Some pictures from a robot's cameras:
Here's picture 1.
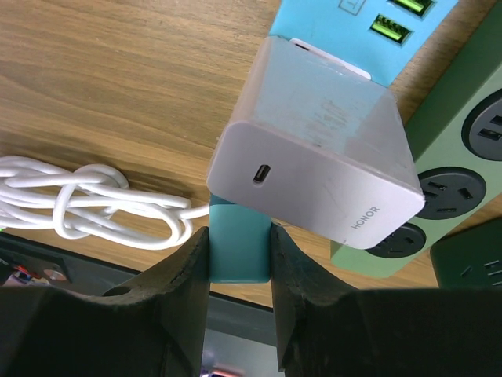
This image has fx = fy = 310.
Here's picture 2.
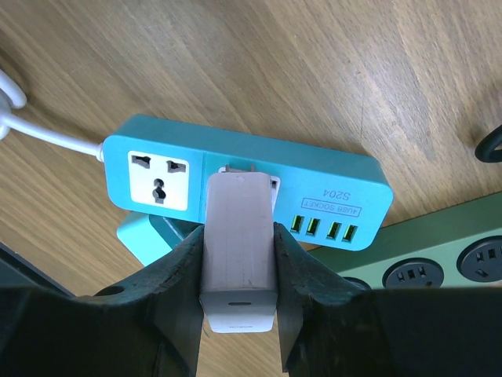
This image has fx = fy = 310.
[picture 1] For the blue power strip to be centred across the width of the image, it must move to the left.
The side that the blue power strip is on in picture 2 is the right.
